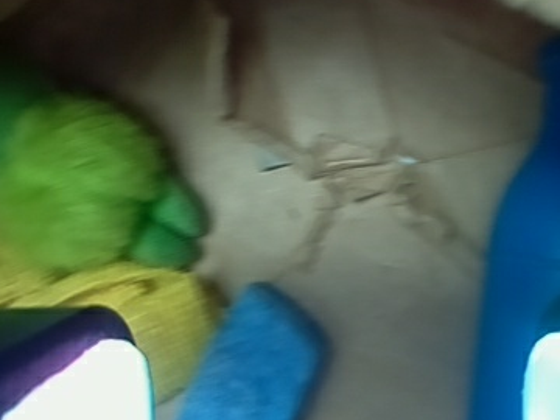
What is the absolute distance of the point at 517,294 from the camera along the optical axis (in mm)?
114

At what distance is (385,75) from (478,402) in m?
0.091

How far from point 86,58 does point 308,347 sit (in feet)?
0.345

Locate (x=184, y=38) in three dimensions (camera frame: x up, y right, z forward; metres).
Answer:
(0.052, -0.030, 0.156)

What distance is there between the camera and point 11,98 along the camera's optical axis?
128mm

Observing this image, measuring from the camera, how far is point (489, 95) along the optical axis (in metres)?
0.143

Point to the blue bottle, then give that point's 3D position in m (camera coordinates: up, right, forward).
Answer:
[559,246], at (-0.009, 0.063, 0.111)

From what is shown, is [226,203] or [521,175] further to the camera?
[226,203]

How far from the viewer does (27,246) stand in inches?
5.32

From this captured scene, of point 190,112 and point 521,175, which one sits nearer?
point 521,175

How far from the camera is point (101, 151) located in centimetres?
13.0

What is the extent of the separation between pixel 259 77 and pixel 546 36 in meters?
0.084

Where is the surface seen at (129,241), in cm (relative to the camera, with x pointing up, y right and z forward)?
(-0.9, -4.0, 14.2)

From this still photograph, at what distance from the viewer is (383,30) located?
14.8 cm

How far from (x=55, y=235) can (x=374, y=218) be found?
0.086 m

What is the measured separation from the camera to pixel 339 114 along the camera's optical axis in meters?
0.152

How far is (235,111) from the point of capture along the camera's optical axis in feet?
0.516
